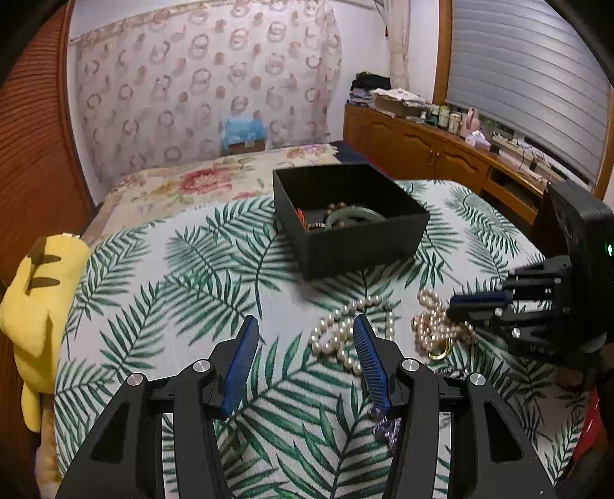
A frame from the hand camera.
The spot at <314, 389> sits 0.143 m from the camera.
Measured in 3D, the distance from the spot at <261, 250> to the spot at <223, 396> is 0.185 m.
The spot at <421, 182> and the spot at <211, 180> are 0.946 m apart.
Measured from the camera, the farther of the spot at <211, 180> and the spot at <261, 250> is the spot at <211, 180>.
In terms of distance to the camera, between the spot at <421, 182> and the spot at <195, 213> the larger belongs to the spot at <421, 182>.
